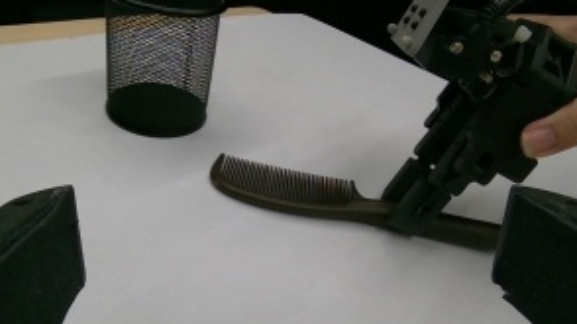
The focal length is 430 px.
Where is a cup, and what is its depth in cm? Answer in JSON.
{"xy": [163, 8], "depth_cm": 27.0}
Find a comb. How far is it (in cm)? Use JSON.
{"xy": [305, 195], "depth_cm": 30.4}
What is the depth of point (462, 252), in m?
0.30
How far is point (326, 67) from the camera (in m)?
0.52
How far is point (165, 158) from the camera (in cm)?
31.5
